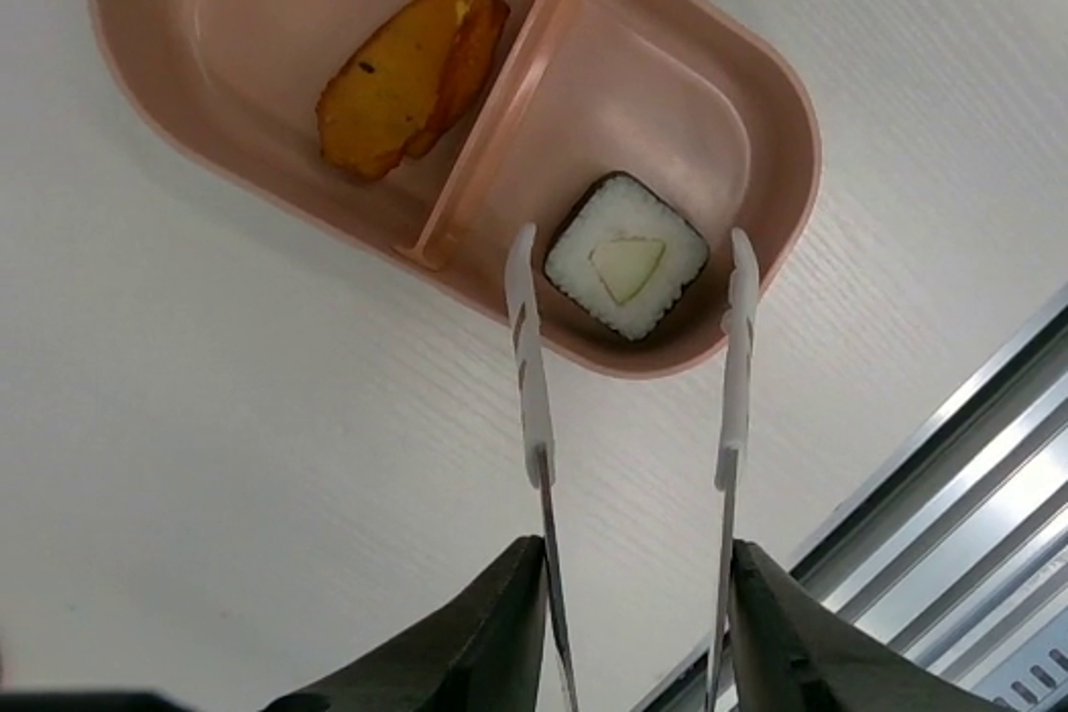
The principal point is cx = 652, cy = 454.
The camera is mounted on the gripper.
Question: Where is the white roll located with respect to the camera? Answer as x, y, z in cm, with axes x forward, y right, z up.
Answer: (24.2, -0.8, 6.0)

